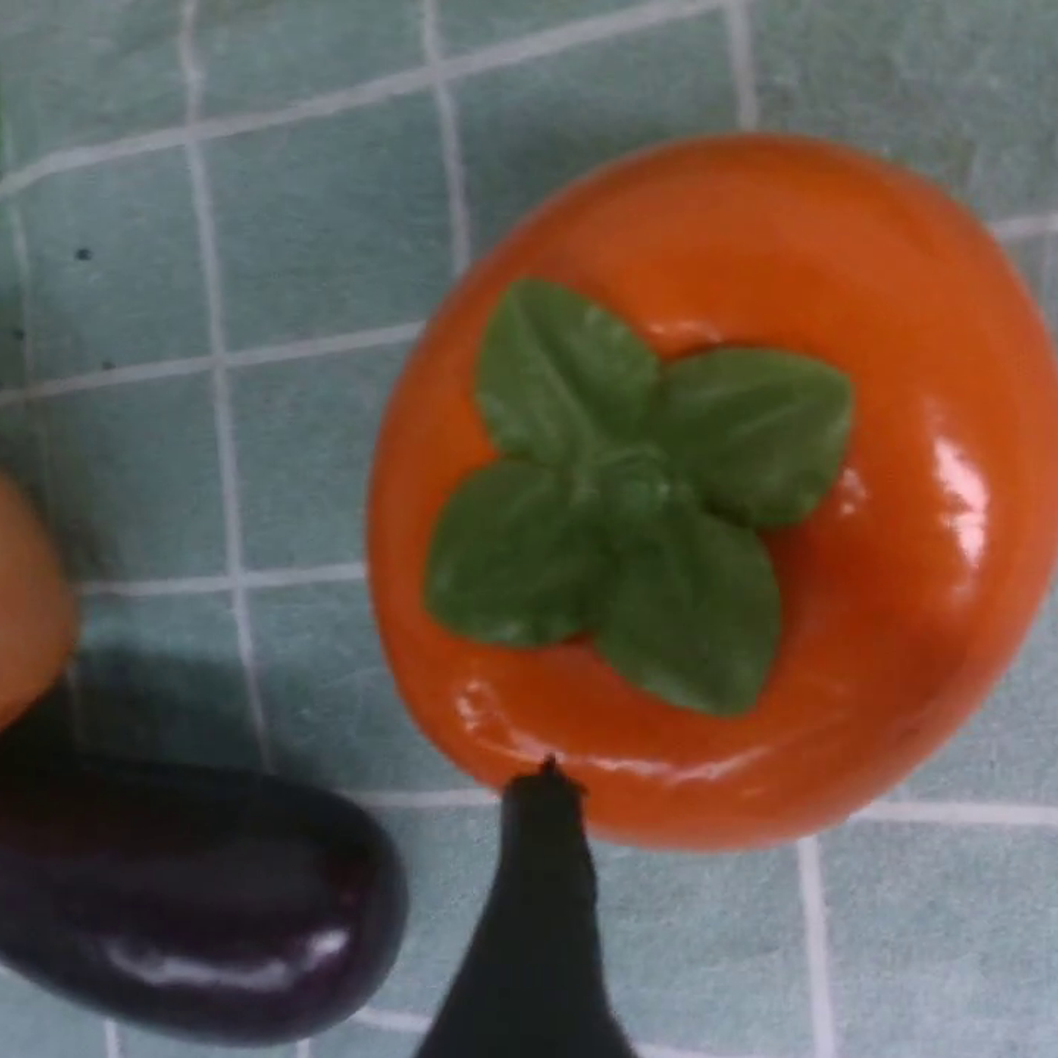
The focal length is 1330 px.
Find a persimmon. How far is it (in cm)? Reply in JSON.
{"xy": [747, 240], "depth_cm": 14.8}
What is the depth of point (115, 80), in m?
0.253
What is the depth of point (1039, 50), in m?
0.176
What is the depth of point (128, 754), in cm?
27.0
